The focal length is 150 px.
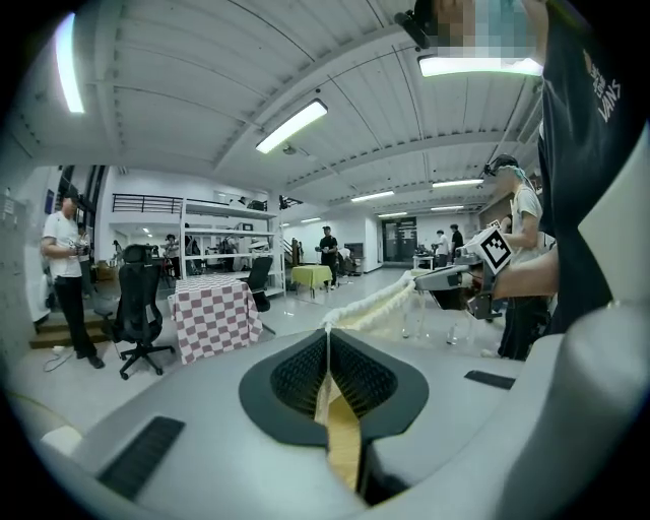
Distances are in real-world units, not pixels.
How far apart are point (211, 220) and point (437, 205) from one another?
973.1cm

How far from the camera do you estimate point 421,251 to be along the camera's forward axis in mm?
4407

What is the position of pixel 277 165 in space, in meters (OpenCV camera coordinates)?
(-1.039, -1.949, 2.963)

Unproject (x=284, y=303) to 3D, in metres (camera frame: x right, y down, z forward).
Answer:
(-0.829, 0.982, 2.969)

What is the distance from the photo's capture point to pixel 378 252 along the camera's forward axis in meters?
5.78

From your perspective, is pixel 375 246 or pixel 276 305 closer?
pixel 276 305

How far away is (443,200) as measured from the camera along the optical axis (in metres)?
4.51

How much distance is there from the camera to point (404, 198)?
484.4cm

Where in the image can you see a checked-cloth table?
[213, 317]

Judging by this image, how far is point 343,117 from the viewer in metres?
1.74

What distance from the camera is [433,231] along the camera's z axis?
16.084ft

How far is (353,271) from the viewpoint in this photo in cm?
553.2

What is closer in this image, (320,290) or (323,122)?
(323,122)

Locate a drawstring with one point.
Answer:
(328,350)

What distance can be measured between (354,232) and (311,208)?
1801mm

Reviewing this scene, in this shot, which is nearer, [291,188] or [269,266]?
[269,266]

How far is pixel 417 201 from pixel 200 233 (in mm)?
6408

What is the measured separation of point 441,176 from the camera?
3.18m

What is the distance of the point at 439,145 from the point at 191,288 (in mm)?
3766
